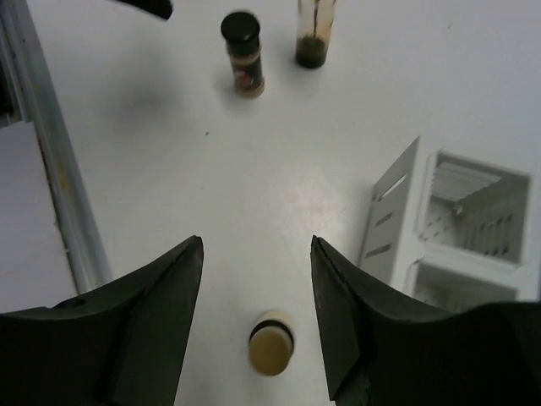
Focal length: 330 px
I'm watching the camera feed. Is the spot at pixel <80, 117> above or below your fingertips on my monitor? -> The spot at pixel <80, 117> appears above the fingertips in the photo.
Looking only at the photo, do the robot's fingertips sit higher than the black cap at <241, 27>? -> No.
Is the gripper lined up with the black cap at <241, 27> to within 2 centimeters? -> No.
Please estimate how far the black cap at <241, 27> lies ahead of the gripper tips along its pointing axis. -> 27.2 centimeters or so.
